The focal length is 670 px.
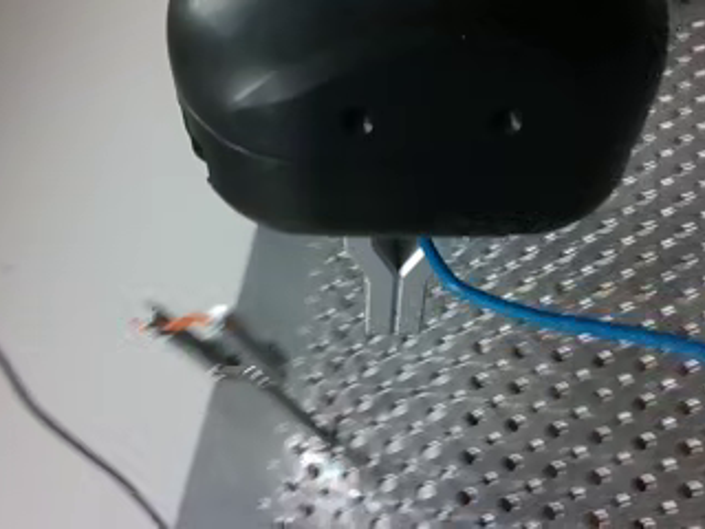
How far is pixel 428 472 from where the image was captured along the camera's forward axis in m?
0.338

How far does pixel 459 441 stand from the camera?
0.342 m

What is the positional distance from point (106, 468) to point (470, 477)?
216 mm

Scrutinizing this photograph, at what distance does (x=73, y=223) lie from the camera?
49.8 cm

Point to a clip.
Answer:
[201, 331]

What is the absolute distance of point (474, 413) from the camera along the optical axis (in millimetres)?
348

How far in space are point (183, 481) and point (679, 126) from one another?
13.88 inches

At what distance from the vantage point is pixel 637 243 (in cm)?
37.0

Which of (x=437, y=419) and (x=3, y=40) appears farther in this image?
(x=3, y=40)

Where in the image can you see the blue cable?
[598,327]

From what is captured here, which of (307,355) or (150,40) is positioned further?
(150,40)

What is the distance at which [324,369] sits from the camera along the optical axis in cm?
37.8

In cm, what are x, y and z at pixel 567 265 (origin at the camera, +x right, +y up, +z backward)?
(11.9, -0.1, -37.3)

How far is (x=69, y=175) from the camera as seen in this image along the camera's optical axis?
527 mm

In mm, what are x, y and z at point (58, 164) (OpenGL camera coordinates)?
(-234, 80, -535)

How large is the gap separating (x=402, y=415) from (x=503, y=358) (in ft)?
0.204

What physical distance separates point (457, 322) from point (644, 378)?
3.84 inches

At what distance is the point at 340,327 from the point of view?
1.273ft

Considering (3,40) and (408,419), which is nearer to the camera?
(408,419)
